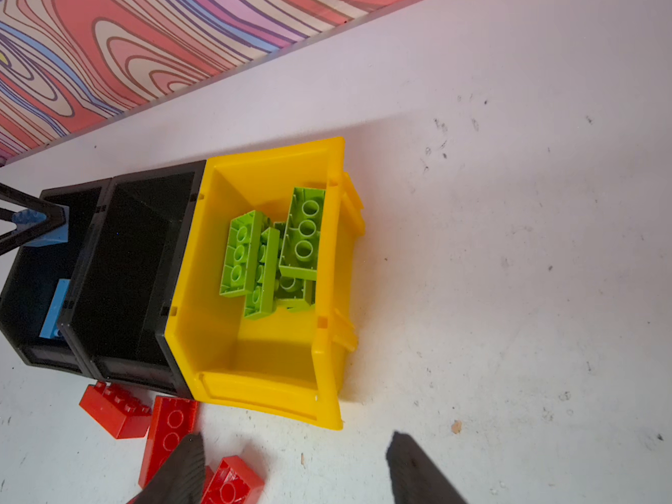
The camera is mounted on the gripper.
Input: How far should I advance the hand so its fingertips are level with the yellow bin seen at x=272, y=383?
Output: 11.4 cm
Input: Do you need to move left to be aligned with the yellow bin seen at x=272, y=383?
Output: yes
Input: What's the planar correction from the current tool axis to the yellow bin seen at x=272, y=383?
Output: left by 1.9 cm, then down by 9.0 cm
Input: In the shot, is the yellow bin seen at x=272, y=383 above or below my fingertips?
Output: above
